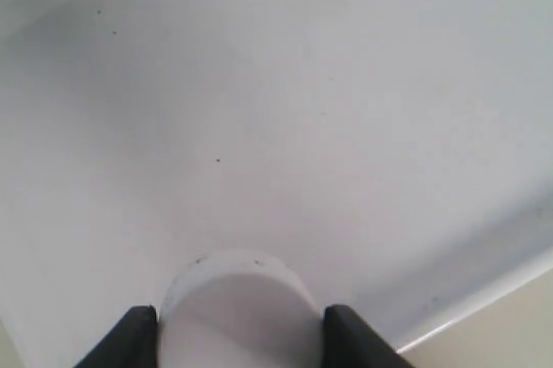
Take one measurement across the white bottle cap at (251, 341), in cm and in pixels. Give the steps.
Physical span ≈ 3.5 cm
Opposite edges: (159, 341), (321, 341)
Span in the image = 321 − 159 = 162 px
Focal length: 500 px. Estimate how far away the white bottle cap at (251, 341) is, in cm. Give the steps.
Distance from the camera = focal length × physical span ÷ span in the image = 500 × 3.5 ÷ 162 = 10.8 cm
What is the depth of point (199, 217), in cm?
19.1
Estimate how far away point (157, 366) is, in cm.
11.1
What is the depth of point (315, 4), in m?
0.201
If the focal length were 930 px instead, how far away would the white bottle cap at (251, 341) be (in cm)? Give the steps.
Distance from the camera = focal length × physical span ÷ span in the image = 930 × 3.5 ÷ 162 = 20.1 cm
